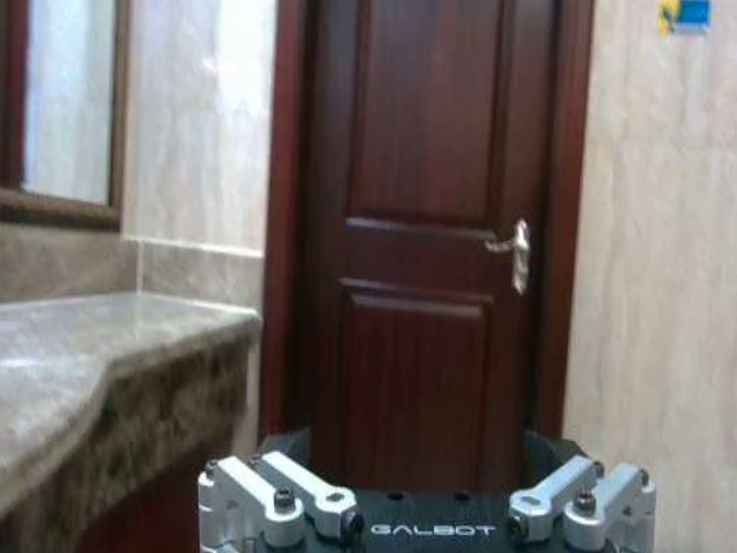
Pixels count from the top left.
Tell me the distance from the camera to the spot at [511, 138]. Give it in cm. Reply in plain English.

Looking through the camera, the spot at [511, 138] is about 126.1 cm away.

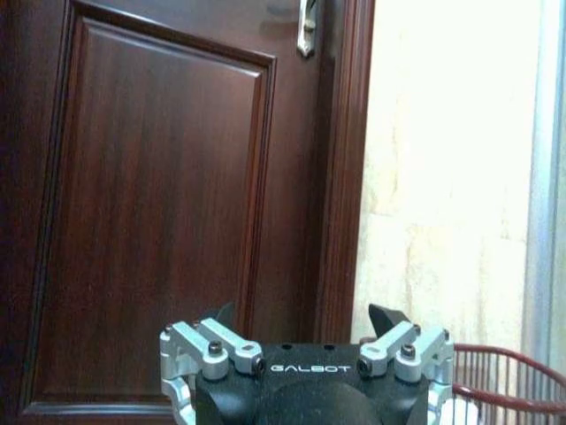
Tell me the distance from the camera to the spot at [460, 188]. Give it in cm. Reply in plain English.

Looking through the camera, the spot at [460, 188] is about 70.8 cm away.

